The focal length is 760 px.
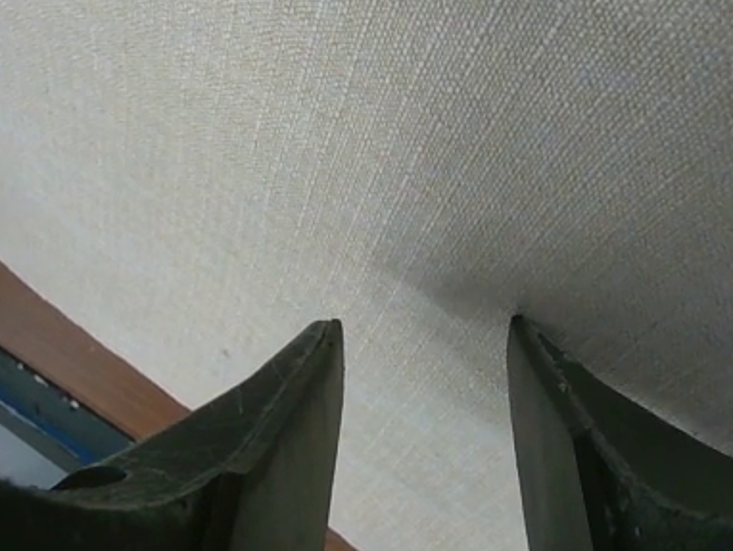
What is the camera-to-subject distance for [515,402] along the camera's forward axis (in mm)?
134

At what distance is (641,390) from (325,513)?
6.4cm

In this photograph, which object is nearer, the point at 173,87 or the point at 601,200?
the point at 601,200

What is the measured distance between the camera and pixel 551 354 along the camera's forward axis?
11.9cm

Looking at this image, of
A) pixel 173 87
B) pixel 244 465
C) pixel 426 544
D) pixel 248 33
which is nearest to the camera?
pixel 244 465

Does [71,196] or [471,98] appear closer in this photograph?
[471,98]

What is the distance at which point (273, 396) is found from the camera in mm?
104

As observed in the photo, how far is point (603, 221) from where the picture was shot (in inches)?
4.76

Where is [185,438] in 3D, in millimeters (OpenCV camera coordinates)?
(-21, 19, 90)

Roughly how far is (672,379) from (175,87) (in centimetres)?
11.8

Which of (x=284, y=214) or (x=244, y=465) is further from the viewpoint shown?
(x=284, y=214)

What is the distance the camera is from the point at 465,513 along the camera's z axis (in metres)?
0.218

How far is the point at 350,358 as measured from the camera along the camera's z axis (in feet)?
0.648

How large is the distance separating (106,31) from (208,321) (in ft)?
0.311

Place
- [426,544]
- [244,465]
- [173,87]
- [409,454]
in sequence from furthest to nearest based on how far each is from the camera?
[426,544]
[409,454]
[173,87]
[244,465]

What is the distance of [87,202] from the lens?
0.228 meters

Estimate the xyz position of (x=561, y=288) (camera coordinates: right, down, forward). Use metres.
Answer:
(0.036, 0.002, 0.137)

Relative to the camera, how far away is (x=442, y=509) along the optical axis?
225 mm

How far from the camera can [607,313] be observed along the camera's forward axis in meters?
0.134

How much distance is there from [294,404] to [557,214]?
5.6 centimetres

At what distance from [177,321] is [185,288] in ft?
0.074

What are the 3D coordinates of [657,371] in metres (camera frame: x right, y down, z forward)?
(0.054, 0.018, 0.136)

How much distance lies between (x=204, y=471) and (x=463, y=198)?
76mm
